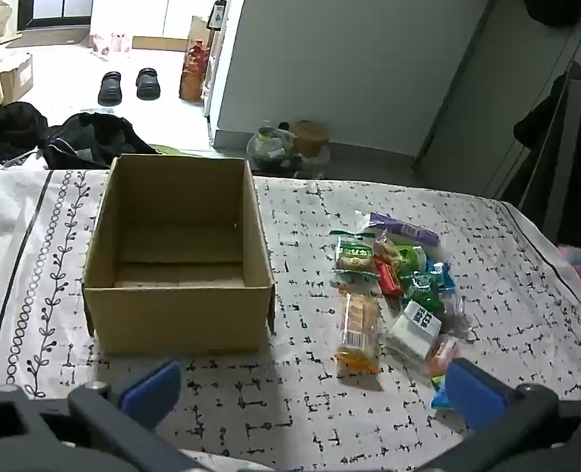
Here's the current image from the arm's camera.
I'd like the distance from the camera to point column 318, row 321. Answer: 0.426 metres.
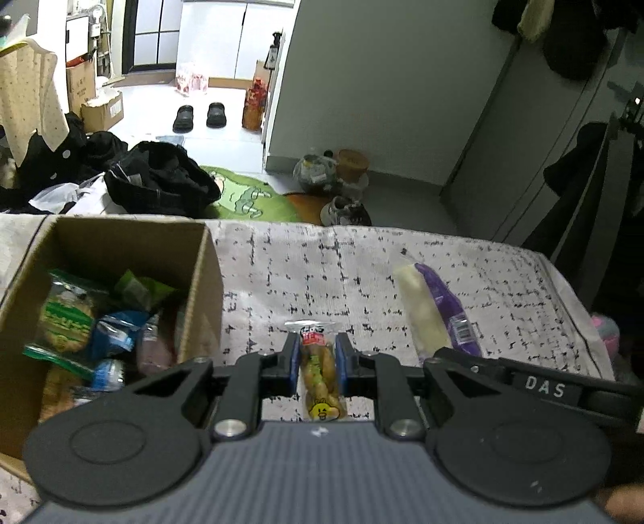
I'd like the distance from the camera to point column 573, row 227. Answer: 0.401 metres.
